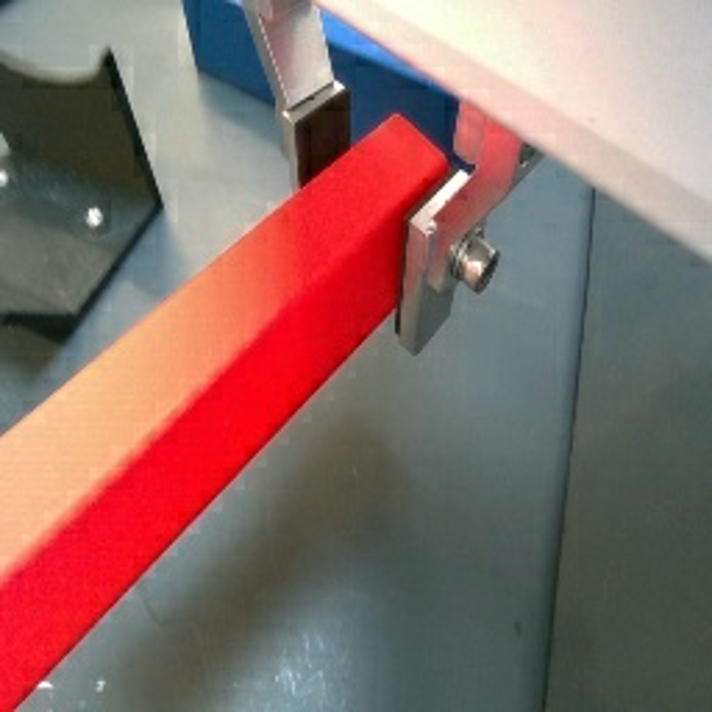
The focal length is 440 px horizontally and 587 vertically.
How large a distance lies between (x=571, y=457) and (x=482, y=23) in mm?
160

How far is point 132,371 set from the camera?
103 mm

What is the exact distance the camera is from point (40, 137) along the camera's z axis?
266mm

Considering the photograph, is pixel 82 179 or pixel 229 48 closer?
pixel 82 179

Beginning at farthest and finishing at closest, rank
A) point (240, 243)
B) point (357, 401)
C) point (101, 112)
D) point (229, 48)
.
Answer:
1. point (229, 48)
2. point (101, 112)
3. point (357, 401)
4. point (240, 243)

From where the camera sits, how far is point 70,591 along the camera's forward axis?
0.097 meters

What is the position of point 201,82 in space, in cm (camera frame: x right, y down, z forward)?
(-11.4, -16.0, 33.6)

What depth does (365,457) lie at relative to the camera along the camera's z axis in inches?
7.77

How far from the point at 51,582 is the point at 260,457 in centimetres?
10.8

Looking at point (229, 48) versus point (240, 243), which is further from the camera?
point (229, 48)

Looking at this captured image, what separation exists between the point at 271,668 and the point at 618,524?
0.135 meters

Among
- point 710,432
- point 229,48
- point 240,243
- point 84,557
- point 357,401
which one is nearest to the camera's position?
point 84,557

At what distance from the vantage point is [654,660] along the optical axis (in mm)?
131

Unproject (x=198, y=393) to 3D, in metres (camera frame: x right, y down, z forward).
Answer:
(-0.035, 0.007, 0.101)

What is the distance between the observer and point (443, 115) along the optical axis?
24.6 cm

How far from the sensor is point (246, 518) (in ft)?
0.609

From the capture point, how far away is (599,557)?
0.520ft

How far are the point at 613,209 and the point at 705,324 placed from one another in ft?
0.300

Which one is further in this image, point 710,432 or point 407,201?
point 710,432

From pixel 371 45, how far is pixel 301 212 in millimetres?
177

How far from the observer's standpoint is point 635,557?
14.9 centimetres

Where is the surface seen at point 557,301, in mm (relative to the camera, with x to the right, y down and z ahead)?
(115, -22, 236)

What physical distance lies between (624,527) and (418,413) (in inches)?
3.47
